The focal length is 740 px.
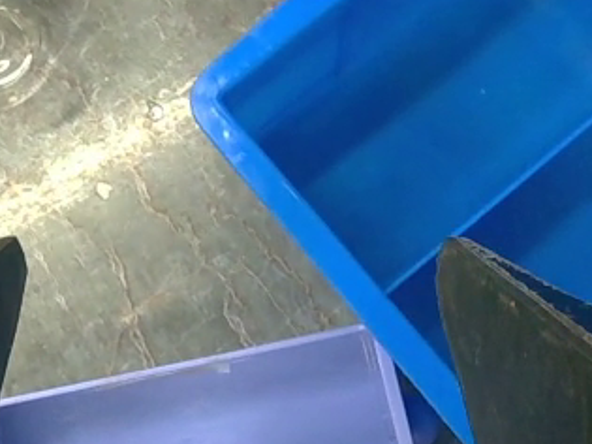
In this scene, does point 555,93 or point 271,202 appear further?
point 555,93

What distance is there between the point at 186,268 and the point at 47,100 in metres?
0.100

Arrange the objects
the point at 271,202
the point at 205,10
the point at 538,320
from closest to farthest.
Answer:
the point at 538,320 → the point at 271,202 → the point at 205,10

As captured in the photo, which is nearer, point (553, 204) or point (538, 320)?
point (538, 320)

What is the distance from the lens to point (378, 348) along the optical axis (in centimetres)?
22.9

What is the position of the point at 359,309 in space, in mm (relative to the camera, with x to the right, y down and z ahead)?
(19, 26, 223)

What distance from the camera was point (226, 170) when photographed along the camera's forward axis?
316mm

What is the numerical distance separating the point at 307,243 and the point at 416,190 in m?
0.094

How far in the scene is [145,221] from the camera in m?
0.316

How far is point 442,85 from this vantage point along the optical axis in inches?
12.16

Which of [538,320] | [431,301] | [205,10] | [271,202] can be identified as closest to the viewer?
[538,320]

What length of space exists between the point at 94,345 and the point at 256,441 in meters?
0.078

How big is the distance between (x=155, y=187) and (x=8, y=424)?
4.57 inches

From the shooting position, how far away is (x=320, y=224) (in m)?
0.225

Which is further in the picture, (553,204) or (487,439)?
(553,204)

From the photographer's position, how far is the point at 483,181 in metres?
0.305

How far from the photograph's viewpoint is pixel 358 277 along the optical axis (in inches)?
8.77

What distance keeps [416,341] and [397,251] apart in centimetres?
8.6

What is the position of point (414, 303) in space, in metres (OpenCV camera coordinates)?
(0.046, 0.032, 0.298)

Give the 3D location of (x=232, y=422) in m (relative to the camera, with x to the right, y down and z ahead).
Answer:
(-0.026, 0.080, 0.301)

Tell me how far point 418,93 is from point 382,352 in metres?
0.126

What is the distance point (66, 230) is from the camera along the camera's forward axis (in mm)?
317

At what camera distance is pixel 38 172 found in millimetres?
321
